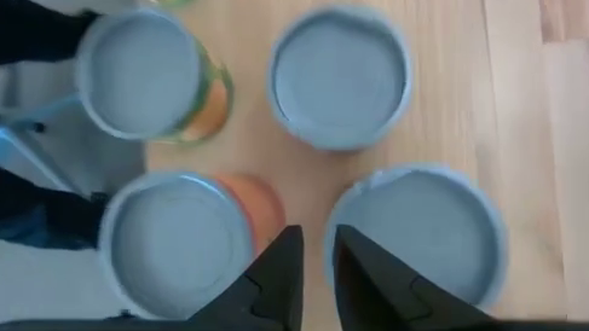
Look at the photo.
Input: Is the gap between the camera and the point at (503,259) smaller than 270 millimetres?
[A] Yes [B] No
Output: A
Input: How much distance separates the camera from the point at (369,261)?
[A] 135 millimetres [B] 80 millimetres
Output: B
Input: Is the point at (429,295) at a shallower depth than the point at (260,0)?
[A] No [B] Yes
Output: B
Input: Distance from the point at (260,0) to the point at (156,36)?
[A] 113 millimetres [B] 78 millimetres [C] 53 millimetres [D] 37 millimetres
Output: B
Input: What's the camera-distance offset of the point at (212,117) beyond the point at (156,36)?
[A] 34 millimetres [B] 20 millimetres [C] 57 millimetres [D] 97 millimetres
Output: A
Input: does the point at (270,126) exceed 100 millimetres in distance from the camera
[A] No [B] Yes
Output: B
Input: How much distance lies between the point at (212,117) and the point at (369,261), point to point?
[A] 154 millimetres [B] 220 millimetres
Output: A
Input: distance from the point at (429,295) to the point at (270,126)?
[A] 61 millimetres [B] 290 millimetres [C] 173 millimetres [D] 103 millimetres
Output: C
